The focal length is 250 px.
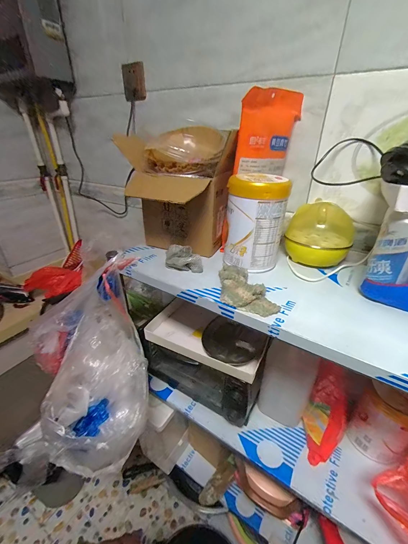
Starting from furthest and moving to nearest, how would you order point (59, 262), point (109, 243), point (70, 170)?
1. point (59, 262)
2. point (70, 170)
3. point (109, 243)

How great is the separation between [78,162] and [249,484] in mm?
1284

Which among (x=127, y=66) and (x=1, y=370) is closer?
(x=127, y=66)

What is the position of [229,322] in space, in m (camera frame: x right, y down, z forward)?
(0.072, 0.144, 0.705)

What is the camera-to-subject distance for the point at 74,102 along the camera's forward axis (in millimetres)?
941

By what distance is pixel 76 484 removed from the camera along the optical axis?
113.0 cm

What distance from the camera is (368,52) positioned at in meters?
0.491

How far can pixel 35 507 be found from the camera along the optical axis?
106.9 centimetres

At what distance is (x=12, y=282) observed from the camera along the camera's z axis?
1195mm

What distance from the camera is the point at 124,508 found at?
105.5cm

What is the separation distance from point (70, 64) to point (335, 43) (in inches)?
32.33

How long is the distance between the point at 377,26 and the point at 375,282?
48.4 centimetres

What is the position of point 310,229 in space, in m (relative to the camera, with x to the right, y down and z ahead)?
(0.244, -0.098, 0.564)

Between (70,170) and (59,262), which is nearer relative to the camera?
(70,170)

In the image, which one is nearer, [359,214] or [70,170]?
[359,214]

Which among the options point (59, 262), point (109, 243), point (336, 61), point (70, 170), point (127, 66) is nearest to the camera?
point (336, 61)

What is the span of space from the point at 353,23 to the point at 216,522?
5.286ft

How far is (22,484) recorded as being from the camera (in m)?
1.025

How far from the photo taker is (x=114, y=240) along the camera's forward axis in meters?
0.947

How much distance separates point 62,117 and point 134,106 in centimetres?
37.3

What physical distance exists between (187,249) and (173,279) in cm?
9.4

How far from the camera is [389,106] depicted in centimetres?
49.3

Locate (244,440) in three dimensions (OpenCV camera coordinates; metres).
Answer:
(0.108, 0.451, 0.657)
